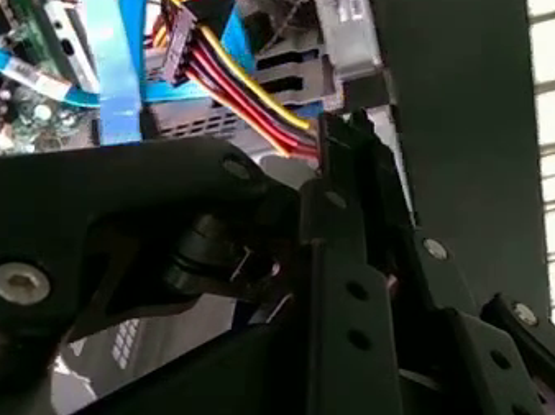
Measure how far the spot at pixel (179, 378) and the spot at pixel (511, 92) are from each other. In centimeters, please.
12.4
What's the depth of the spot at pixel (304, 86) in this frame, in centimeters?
25.3
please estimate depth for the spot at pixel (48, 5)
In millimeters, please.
321
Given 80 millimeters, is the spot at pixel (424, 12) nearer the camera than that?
no
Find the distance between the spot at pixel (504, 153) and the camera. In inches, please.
6.9
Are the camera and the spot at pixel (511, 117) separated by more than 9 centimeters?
yes
